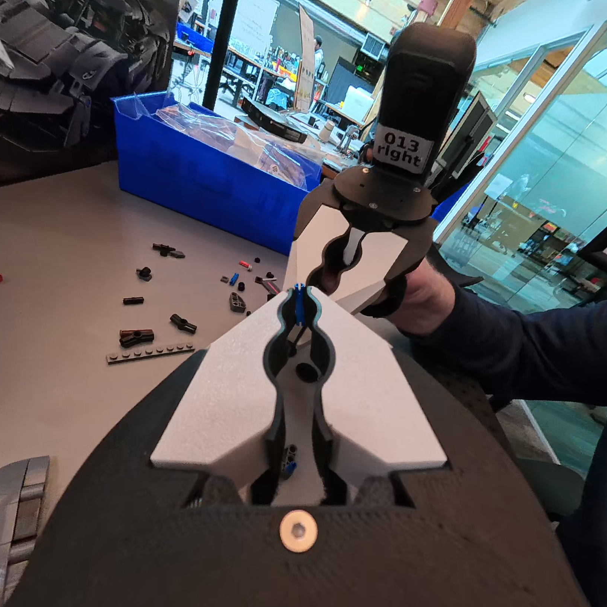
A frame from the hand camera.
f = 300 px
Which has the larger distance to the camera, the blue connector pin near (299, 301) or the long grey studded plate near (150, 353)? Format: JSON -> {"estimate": "long grey studded plate"}
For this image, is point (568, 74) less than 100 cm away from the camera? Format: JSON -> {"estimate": false}
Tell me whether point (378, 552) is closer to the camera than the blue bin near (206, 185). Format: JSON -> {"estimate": true}
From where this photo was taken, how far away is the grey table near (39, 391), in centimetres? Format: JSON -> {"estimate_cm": 18.3}
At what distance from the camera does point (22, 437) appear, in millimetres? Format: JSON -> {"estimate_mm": 162}
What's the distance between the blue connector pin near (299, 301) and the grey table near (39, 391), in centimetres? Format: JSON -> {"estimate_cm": 17.9}
